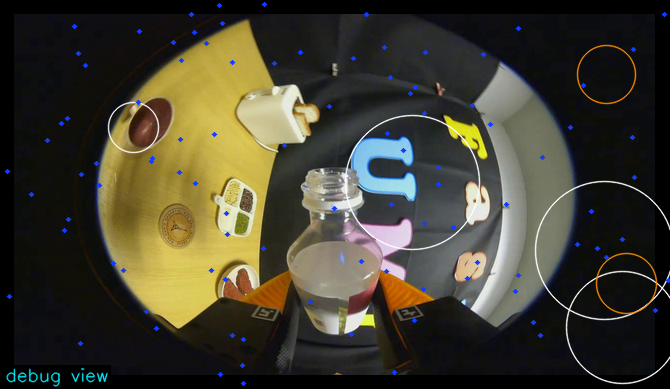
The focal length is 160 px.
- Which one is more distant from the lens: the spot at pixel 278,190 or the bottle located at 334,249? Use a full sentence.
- Between the spot at pixel 278,190 and the bottle located at 334,249, the greater distance from the camera belongs to the spot at pixel 278,190.
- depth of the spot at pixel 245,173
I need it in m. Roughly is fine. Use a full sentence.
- From the viewpoint of this photo, the spot at pixel 245,173 is 0.46 m away.
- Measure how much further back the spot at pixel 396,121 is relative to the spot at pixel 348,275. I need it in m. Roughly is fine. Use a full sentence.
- Behind the spot at pixel 348,275, at a greater camera distance, sits the spot at pixel 396,121, by 0.63 m.
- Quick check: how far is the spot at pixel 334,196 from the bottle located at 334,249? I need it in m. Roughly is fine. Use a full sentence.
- The distance of the spot at pixel 334,196 from the bottle located at 334,249 is about 0.04 m.
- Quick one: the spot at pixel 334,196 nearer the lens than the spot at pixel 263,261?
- Yes.
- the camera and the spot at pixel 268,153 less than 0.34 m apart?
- No.
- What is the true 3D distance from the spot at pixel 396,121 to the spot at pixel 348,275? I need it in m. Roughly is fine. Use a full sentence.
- Measured in 3D, the distance from the spot at pixel 396,121 to the spot at pixel 348,275 is 0.87 m.
